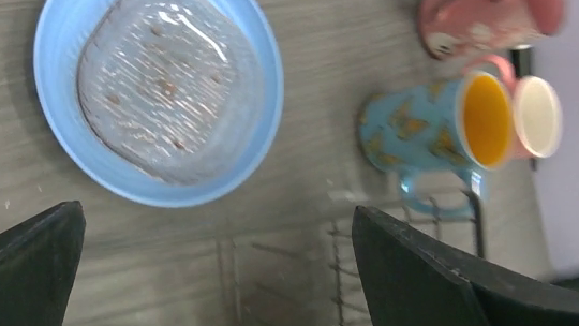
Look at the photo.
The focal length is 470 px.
[request] If the gripper shifted slightly right, as seen from its camera, would its distance to the blue mug become larger or smaller?
[reply] Smaller
[request] Suppose the blue mug were carried across to the other side of the gripper. Would the gripper then be to the right of it, as the camera sees it?
[reply] Yes
